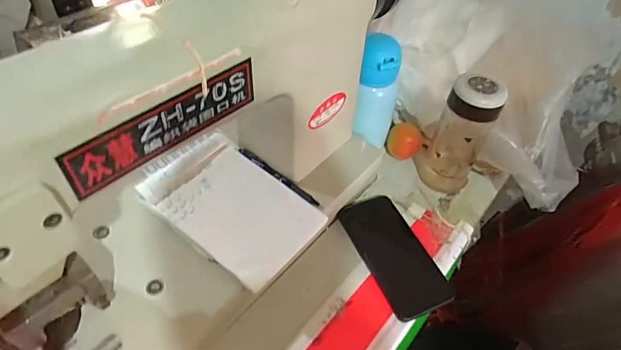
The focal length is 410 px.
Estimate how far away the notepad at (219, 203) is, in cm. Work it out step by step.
Edges: (175, 151), (300, 251)
True size ≈ 19.4 cm
Size in pixels = √((300 − 175)² + (251 − 151)²) = 160 px
Depth = focal length × true size / size in pixels = 410 × 19.4 / 160 = 49.7 cm
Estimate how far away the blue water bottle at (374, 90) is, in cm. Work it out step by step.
Edges: (386, 34), (370, 143)
True size ≈ 15.7 cm
Size in pixels = √((386 − 370)² + (143 − 34)²) = 110 px
Depth = focal length × true size / size in pixels = 410 × 15.7 / 110 = 58.5 cm
